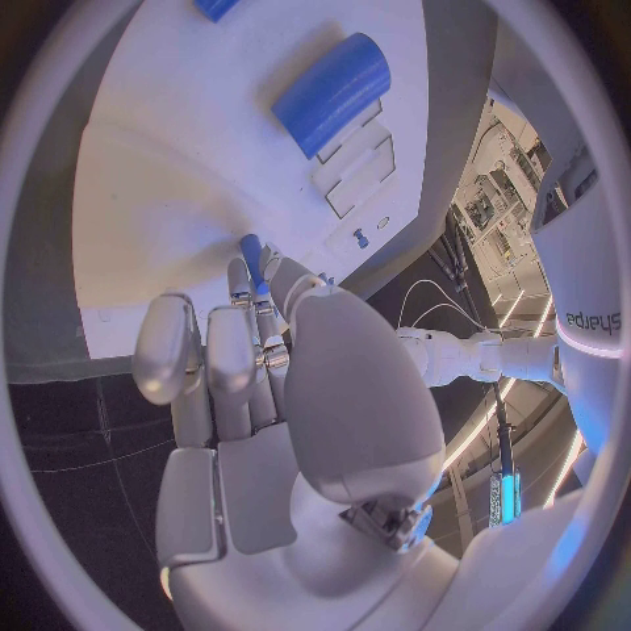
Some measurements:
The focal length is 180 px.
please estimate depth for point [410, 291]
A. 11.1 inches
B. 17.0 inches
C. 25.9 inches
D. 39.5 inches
C.
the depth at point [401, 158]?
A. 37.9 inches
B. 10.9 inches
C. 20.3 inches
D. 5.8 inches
D.
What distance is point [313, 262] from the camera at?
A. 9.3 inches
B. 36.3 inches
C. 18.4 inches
A.
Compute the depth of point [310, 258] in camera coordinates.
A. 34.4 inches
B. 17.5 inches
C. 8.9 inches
C.
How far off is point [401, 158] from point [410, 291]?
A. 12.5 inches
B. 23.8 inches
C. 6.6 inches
B.
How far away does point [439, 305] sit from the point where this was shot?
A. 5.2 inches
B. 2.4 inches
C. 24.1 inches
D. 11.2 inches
C.
